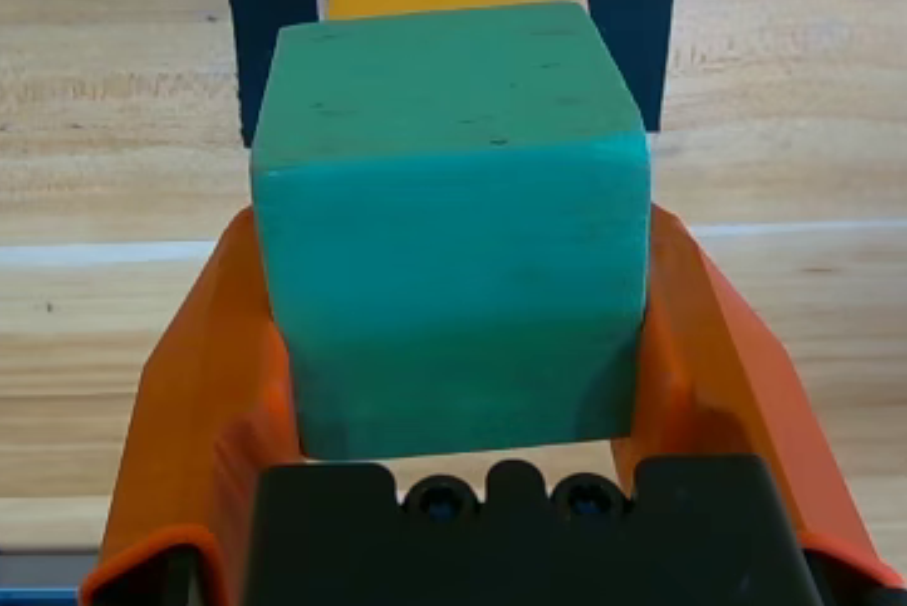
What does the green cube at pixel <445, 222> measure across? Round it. approx. 4 centimetres
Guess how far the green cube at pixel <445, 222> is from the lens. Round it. approx. 11 centimetres
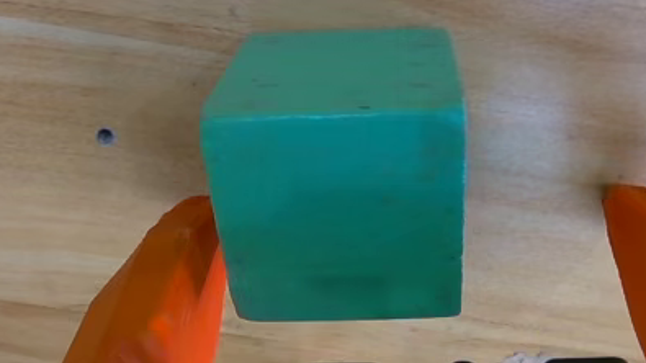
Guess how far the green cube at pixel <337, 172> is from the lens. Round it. approx. 10 centimetres
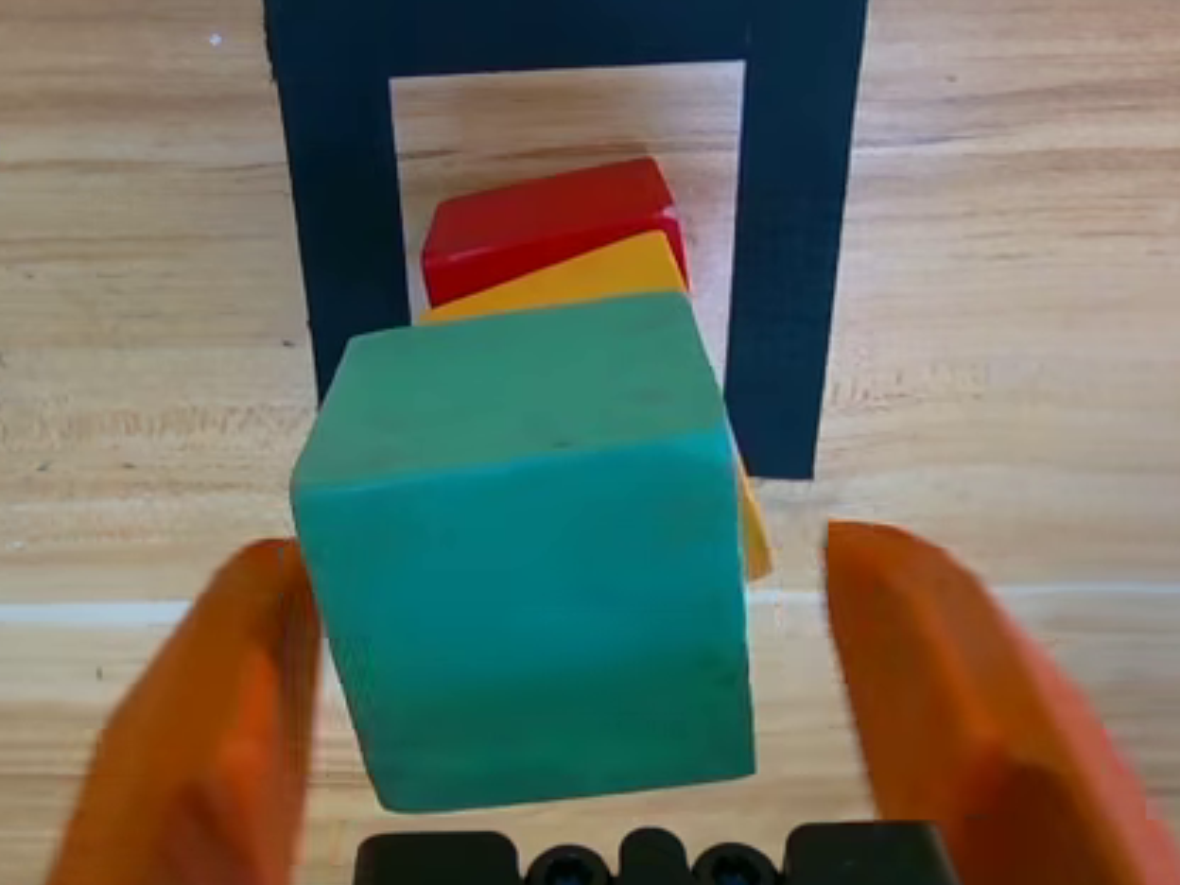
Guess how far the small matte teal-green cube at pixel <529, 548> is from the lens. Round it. approx. 11 centimetres
